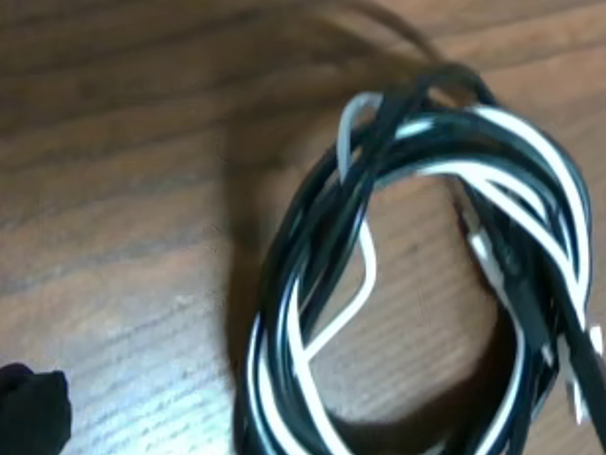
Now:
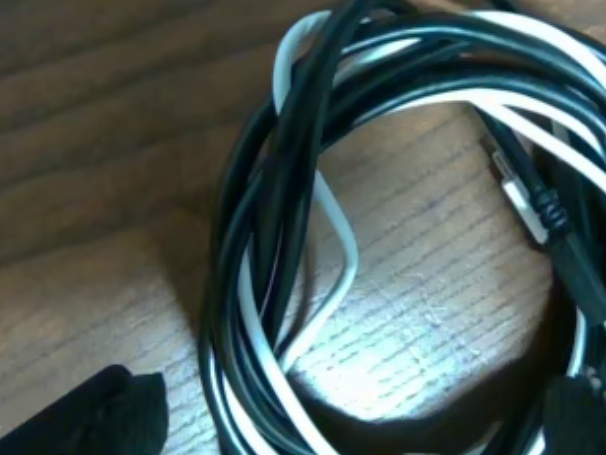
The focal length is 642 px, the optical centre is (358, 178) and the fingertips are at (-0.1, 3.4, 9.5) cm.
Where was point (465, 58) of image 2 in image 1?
[461, 141]
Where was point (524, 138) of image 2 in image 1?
[492, 204]
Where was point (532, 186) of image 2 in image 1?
[495, 240]
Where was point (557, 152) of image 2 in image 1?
[515, 216]
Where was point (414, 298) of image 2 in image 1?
[394, 323]
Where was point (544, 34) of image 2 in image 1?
[518, 129]
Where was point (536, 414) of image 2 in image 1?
[483, 420]
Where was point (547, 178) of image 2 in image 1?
[505, 235]
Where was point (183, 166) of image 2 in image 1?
[232, 200]
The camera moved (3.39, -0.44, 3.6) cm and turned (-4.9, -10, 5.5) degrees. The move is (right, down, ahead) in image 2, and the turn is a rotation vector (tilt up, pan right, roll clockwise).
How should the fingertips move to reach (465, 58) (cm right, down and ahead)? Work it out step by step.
Same point in image 1: (461, 141)
Lens distortion: small
Corrected for the turn = (461, 141) rotated by (4.9, 10, -5.5) degrees = (575, 67)
Shift in x = 575 − 465 = 110 px
Pixels from centre = 575 − 358 = 217 px
Depth = (focal length × move right − pixels from centre × move ahead) / shift = (642 × 3.39 − 217 × 3.6) / 110 = (2176.38 − 781.2) / 110 = 1395.18 / 110 = 12.7 cm
Right of the camera = (x − centre x) × depth / focal length = (465 − 358) × 12.7 / 642 = 2.1 cm
Down from the camera = (y − centre y) × depth / focal length = (58 − 178) × 12.7 / 642 = -2.4 cm
Offset = (right, down, depth) − fingertips = (2.1, -2.4, 12.7) − (-0.1, 3.4, 9.5) = (2.2, -5.8, 3.2) cm
Is that point where the fingertips would close? no
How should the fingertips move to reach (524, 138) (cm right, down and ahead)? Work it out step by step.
Same point in image 1: (492, 204)
Lens distortion: small
Corrected for the turn = (492, 204) rotated by (4.9, 10, -5.5) degrees = (614, 130)
Shift in x = 614 − 524 = 90 px
Pixels from centre = 614 − 358 = 256 px
Depth = (focal length × move right − pixels from centre × move ahead) / shift = (642 × 3.39 − 256 × 3.6) / 90 = (2176.38 − 921.6) / 90 = 1254.78 / 90 = 13.9 cm
Right of the camera = (x − centre x) × depth / focal length = (524 − 358) × 13.9 / 642 = 3.6 cm
Down from the camera = (y − centre y) × depth / focal length = (138 − 178) × 13.9 / 642 = -0.9 cm
Offset = (right, down, depth) − fingertips = (3.6, -0.9, 13.9) − (-0.1, 3.4, 9.5) = (3.7, -4.3, 4.4) cm
Is that point where the fingertips would close? no
